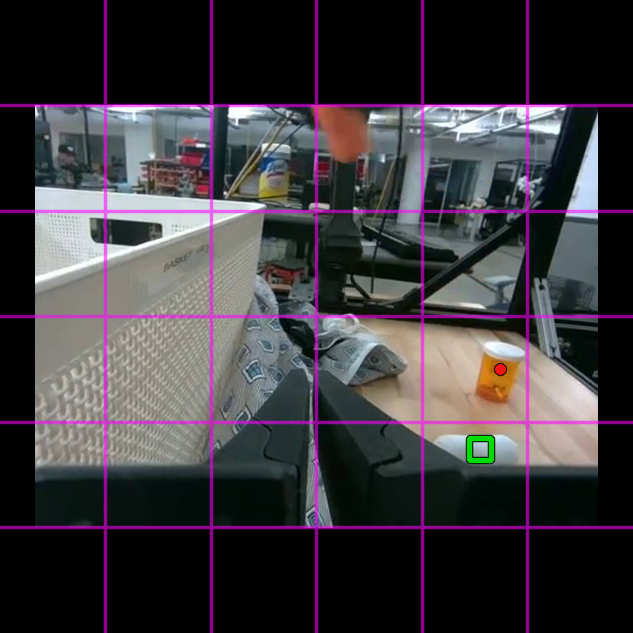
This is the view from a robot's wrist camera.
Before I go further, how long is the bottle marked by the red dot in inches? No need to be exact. 3 inches
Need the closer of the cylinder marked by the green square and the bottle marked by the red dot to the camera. the cylinder
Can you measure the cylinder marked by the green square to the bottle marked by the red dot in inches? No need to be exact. 7 inches
